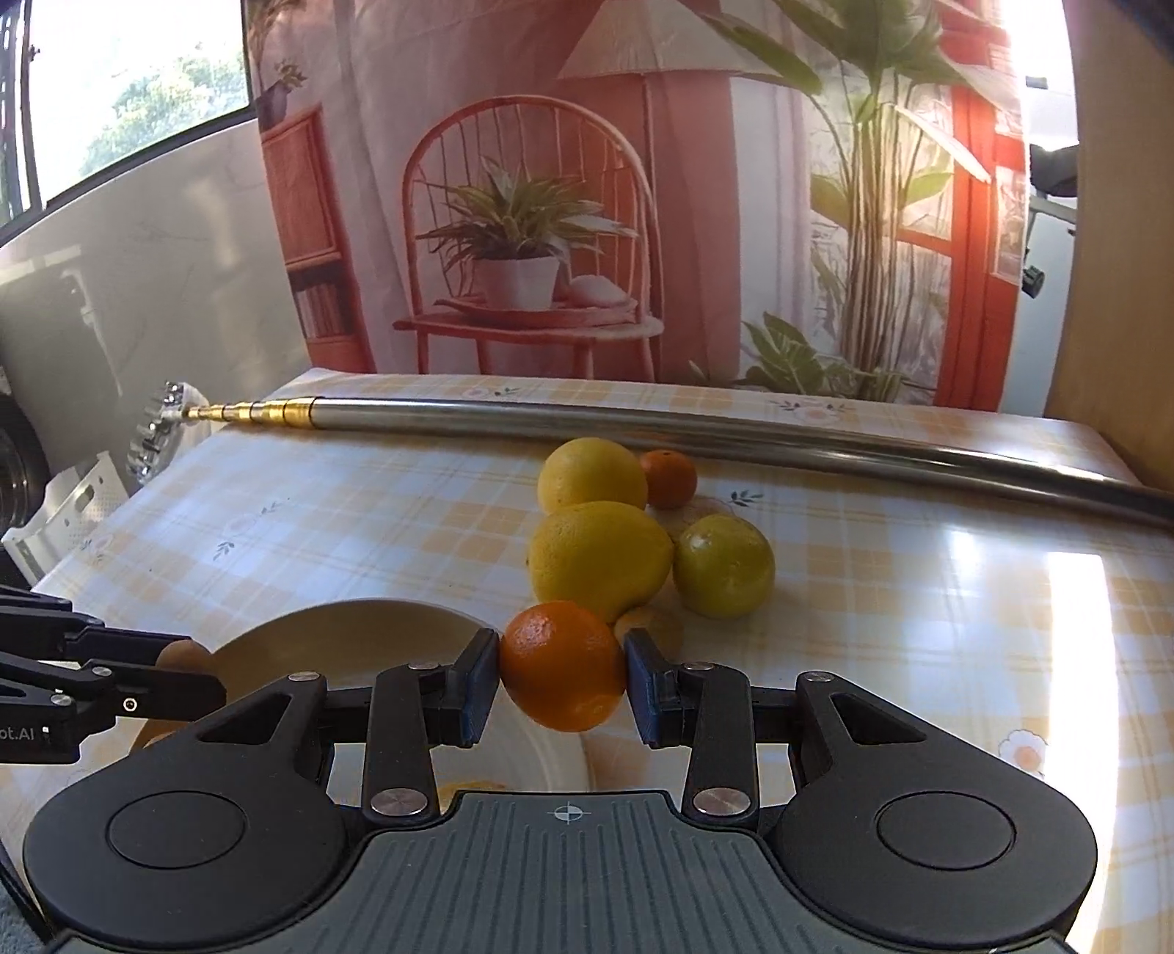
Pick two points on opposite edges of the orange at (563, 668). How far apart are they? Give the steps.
Actual size ≈ 3.2 cm
Edge pixels: (563, 601), (563, 732)
Apparent size = 732 − 601 = 131 px
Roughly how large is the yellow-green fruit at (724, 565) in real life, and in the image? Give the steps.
Actual size ≈ 4.9 cm
Edge pixels: (721, 619), (727, 514)
Apparent size = √((727 − 721)² + (619 − 514)²) = 105 px
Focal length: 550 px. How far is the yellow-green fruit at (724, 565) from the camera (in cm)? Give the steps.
Distance = focal length × actual size / apparent size = 550 × 4.9 / 105 = 25.7 cm
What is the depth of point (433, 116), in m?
0.677
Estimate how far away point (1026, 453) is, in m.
0.342
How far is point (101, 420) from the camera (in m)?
1.056
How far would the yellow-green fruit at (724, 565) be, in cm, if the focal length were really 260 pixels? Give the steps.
Distance = focal length × actual size / apparent size = 260 × 4.9 / 105 = 12.1 cm
